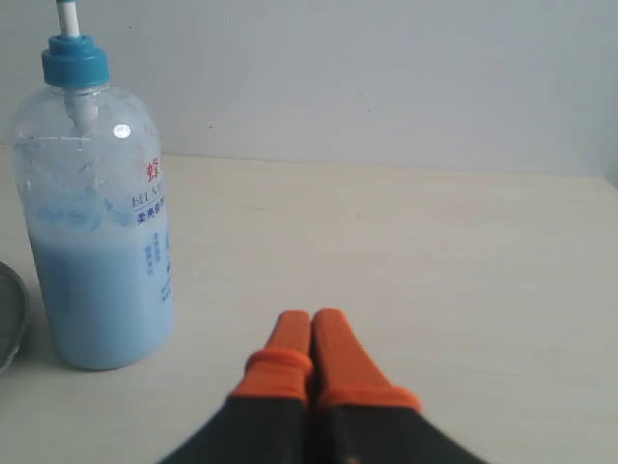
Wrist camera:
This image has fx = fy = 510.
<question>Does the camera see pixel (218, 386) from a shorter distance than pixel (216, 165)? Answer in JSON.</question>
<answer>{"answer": true}</answer>
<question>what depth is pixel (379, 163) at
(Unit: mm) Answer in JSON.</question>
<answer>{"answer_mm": 700}</answer>
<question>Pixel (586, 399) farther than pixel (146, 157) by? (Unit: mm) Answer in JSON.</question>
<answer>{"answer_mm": 65}</answer>
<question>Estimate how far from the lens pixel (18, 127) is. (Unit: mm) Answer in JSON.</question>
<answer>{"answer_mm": 291}</answer>
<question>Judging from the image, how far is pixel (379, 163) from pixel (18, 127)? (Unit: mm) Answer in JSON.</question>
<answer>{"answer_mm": 488}</answer>
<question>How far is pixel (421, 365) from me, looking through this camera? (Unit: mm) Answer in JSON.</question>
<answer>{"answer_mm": 393}</answer>
